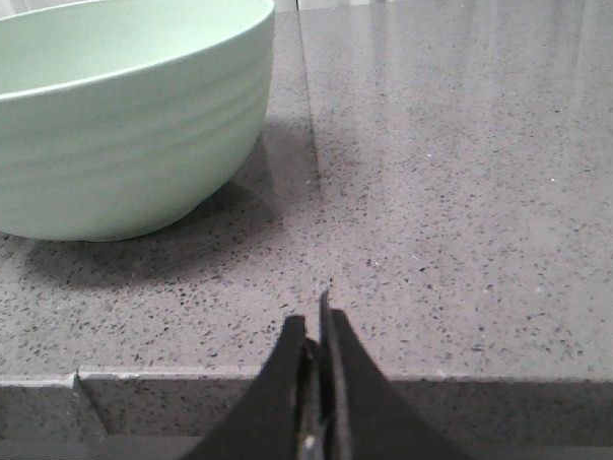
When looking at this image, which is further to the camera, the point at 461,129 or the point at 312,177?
the point at 461,129

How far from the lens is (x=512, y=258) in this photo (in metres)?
0.220

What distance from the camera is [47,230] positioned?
21.6 cm

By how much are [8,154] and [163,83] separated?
0.060 metres

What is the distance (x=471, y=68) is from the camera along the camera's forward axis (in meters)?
0.429

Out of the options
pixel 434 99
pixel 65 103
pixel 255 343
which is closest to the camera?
pixel 65 103

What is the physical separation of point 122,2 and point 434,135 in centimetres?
22.2

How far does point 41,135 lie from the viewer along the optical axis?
17.6cm

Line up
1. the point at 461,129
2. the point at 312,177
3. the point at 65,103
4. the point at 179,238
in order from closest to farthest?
the point at 65,103 < the point at 179,238 < the point at 312,177 < the point at 461,129

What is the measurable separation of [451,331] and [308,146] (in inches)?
7.19

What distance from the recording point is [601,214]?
0.238 meters

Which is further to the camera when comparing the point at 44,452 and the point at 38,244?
the point at 38,244

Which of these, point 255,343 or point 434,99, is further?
point 434,99

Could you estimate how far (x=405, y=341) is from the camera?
0.618 ft

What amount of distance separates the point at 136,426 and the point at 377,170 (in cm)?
18.5

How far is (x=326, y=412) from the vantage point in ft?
0.320

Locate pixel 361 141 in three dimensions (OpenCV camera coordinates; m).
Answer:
(0.037, -0.059, 0.335)

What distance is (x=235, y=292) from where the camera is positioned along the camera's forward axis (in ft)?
0.727

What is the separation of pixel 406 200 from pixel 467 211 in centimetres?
3.2

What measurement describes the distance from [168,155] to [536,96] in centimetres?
28.0

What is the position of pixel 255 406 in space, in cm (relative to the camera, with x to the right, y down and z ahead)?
(-0.8, 2.7, 7.7)

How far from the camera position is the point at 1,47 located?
303 mm

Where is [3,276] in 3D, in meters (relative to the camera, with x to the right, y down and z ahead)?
(-0.150, 0.023, 0.252)
